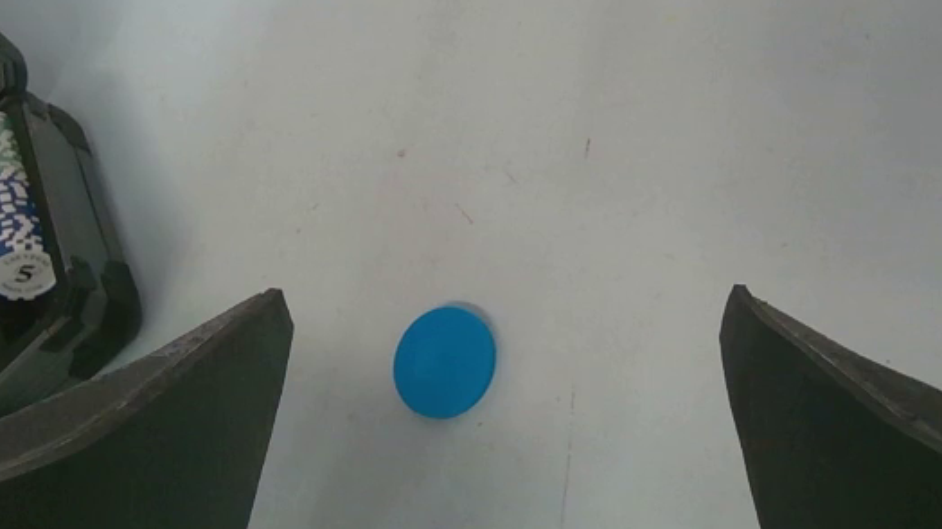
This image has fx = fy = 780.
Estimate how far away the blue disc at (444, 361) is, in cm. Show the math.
Physical size ~ 5.0 cm
Edge pixels: (444, 306), (444, 418)
Apparent size = 418 - 306 = 112 px
Depth = focal length * physical size / apparent size = 780 * 5.0 / 112 = 34.8 cm
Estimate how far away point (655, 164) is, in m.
0.343
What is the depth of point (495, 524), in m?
0.313
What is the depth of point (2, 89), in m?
0.512
